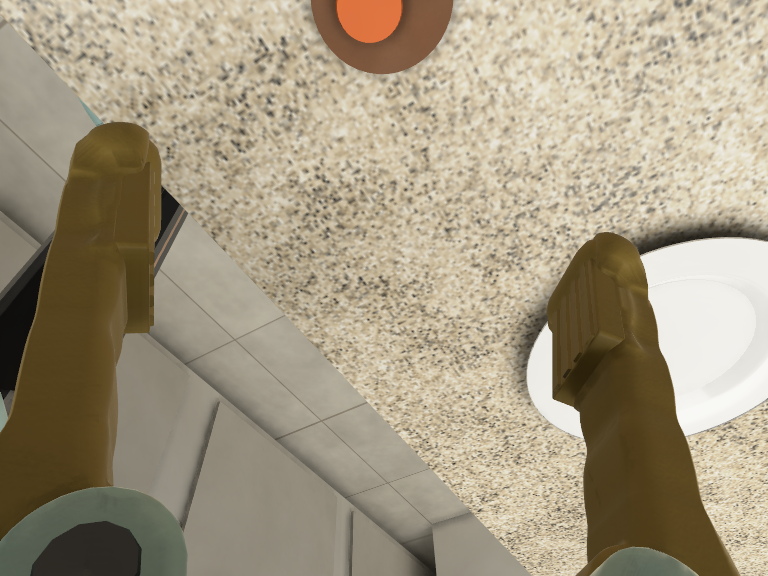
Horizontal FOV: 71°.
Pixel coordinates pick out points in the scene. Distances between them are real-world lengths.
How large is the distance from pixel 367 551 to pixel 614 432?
2.132m

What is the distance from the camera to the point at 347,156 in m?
0.409

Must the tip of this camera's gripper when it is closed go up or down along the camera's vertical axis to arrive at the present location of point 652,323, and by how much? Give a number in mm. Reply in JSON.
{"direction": "down", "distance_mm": 22}

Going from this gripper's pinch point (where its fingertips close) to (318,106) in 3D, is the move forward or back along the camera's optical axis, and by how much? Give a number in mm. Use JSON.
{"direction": "forward", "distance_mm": 250}

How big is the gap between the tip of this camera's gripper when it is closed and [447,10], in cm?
26.7

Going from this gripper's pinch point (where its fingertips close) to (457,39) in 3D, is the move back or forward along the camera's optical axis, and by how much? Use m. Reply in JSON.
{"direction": "forward", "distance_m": 0.224}

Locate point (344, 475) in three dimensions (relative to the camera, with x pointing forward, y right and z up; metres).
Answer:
(2.044, -0.151, -0.715)

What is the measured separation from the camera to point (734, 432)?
634mm

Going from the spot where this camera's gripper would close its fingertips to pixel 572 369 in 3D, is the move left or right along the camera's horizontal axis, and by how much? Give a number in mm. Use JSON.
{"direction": "right", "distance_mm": 42}

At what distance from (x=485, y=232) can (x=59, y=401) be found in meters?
0.412

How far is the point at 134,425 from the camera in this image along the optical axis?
51.55 inches

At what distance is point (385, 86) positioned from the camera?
377mm

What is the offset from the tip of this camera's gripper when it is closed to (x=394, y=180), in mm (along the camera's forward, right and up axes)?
(287, 11, 70)

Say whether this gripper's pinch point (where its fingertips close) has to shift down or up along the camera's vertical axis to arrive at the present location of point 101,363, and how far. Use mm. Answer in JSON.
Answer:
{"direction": "down", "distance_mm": 25}

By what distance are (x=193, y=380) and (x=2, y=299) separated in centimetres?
109.5

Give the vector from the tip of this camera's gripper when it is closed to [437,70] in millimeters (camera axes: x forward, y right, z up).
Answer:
(236, 39, 136)

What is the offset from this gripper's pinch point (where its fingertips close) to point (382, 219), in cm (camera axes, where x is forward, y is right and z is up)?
(30.9, 0.1, 4.2)

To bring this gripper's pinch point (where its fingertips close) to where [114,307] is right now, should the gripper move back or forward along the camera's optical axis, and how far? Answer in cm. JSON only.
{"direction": "back", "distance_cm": 5.0}

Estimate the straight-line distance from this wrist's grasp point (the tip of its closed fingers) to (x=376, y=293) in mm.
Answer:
358

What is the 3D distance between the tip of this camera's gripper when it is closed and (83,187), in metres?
0.064
